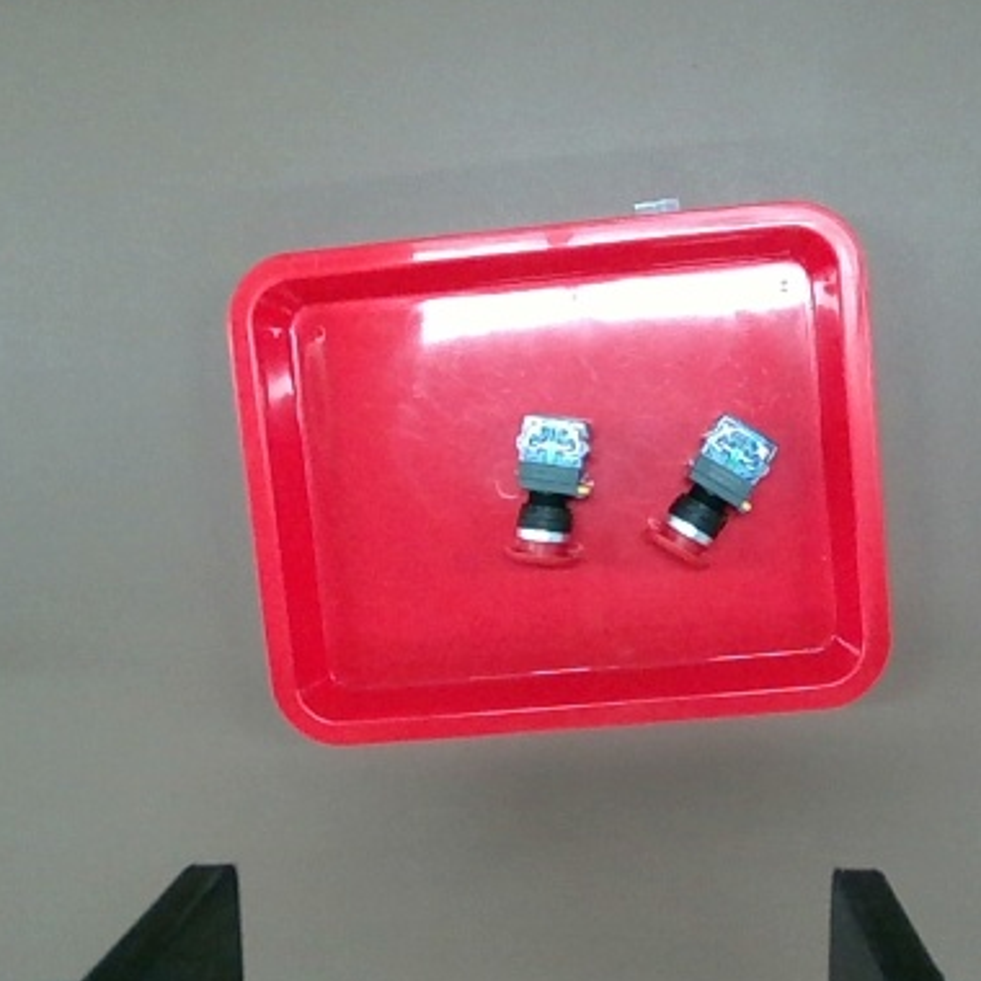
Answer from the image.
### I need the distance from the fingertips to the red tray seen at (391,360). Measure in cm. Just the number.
42.7

